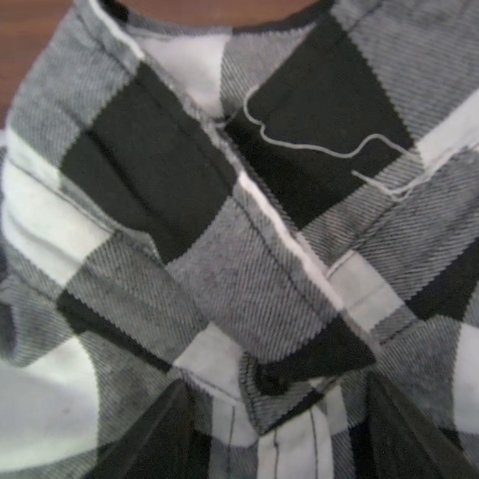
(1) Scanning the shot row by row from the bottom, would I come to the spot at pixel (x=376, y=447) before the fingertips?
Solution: Yes.
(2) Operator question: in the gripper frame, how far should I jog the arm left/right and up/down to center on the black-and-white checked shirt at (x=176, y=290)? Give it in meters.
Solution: 0.030 m left, 0.031 m up.
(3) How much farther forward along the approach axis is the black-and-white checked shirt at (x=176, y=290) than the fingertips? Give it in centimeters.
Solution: 1.4 cm.
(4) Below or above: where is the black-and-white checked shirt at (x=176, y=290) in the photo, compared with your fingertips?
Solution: Above.
